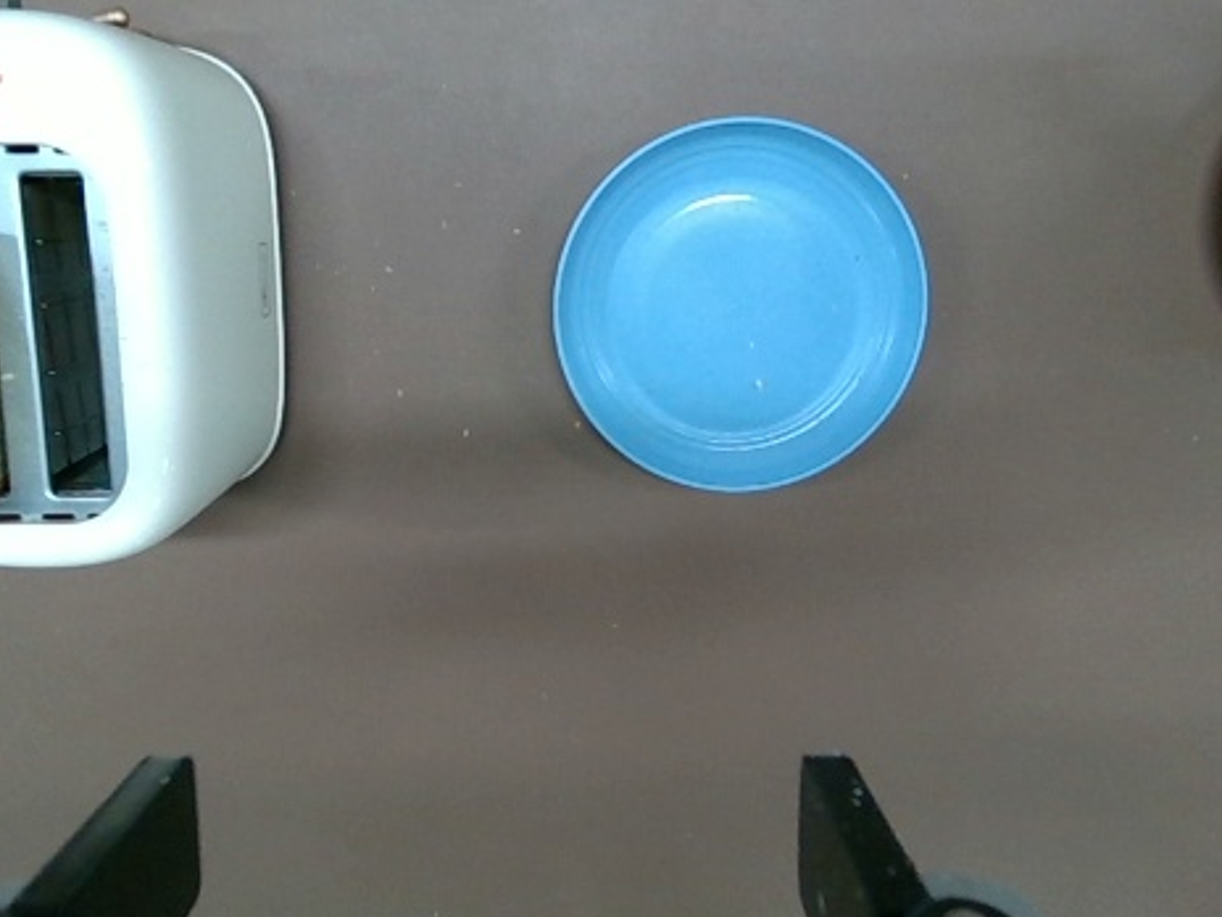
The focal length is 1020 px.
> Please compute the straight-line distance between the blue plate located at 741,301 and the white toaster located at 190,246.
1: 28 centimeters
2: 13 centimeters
1: 28 centimeters
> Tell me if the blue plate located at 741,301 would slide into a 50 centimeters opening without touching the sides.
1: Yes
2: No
1: Yes
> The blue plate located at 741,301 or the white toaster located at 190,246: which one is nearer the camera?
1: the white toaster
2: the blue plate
1: the white toaster
